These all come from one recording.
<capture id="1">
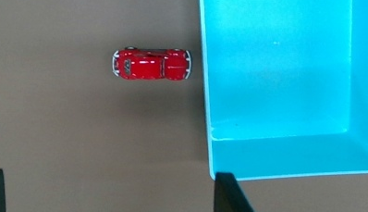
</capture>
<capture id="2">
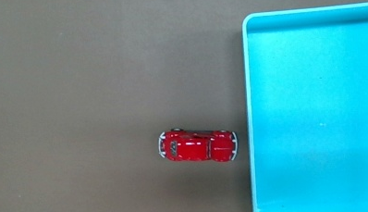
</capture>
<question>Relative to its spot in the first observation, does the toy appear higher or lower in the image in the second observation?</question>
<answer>lower</answer>
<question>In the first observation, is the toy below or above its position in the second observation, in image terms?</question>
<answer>above</answer>
